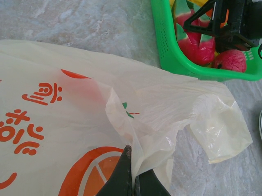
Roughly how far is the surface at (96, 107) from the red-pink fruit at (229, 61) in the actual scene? 30.5 centimeters
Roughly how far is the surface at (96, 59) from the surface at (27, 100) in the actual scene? 13.0 centimeters
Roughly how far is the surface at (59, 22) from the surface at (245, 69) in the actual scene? 41.5 centimeters
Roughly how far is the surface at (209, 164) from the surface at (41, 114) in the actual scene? 34.1 centimeters
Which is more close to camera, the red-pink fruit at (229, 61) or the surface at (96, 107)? the surface at (96, 107)
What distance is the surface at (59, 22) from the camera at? 32.1 centimeters
